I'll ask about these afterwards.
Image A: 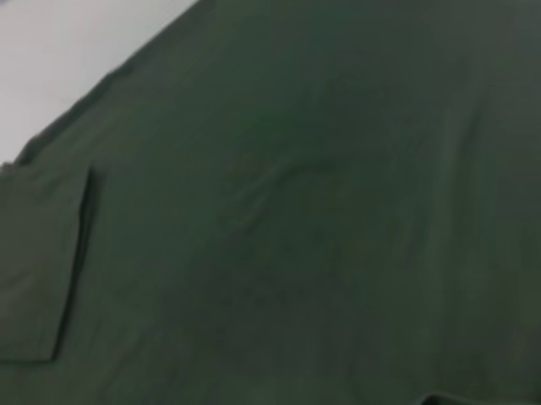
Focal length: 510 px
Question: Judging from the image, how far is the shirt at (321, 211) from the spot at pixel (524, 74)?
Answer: About 234mm.

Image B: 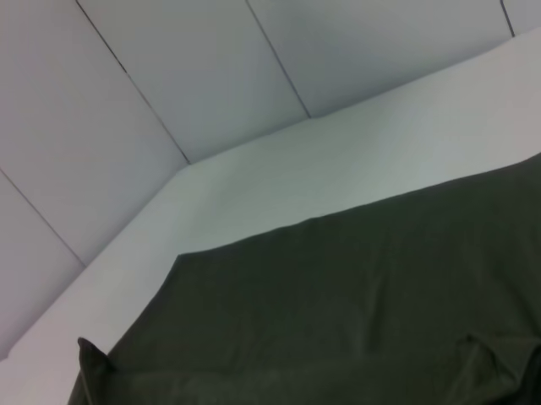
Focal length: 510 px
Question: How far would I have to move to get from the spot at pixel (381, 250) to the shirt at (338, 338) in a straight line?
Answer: About 119mm.

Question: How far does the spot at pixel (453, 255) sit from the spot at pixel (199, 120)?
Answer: About 836mm.

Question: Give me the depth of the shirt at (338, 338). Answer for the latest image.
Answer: About 453mm.

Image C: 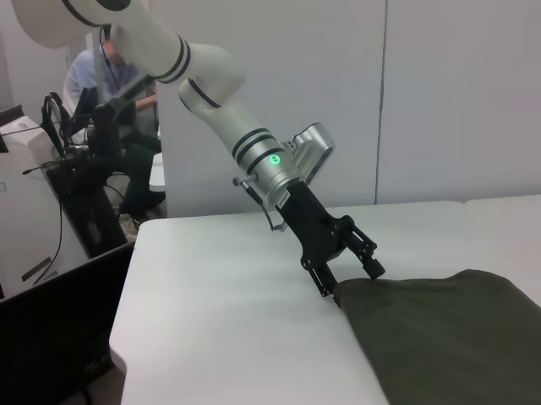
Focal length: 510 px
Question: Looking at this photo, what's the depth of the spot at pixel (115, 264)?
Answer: About 785mm.

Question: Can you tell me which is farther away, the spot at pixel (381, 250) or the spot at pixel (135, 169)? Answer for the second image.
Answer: The spot at pixel (135, 169).

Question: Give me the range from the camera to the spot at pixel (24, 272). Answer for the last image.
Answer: About 1931mm.

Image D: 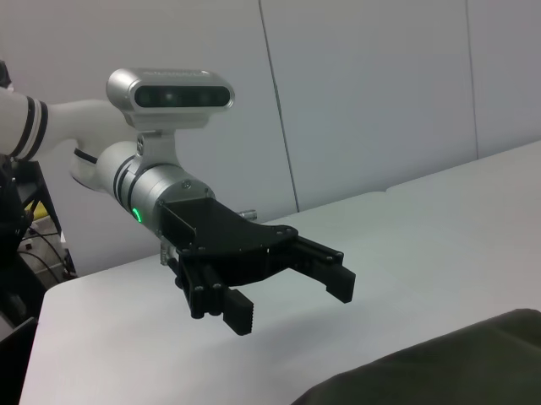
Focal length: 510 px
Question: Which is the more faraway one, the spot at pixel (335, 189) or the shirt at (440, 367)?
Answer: The spot at pixel (335, 189).

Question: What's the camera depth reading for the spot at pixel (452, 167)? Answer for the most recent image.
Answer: About 1031mm.

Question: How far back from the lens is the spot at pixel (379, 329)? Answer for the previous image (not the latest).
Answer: About 558mm.

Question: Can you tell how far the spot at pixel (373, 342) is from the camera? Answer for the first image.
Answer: About 326mm.

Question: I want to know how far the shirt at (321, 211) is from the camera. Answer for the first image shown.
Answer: About 405mm.

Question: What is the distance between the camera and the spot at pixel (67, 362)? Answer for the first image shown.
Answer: About 361mm.

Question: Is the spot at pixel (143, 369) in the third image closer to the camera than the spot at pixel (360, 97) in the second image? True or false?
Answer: True.

